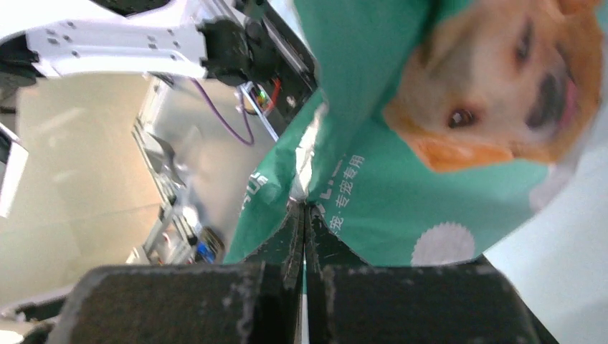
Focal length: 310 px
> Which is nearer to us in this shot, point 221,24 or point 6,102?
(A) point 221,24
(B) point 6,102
A
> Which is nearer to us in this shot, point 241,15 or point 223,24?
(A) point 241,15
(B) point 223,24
B
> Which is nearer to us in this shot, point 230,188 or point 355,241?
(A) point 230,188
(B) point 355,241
B
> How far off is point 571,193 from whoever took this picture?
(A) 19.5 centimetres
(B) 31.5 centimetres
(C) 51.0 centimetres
B
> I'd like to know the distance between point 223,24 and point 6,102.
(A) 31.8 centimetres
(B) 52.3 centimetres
B
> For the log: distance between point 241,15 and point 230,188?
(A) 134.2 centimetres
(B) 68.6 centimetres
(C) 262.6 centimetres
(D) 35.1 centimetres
D
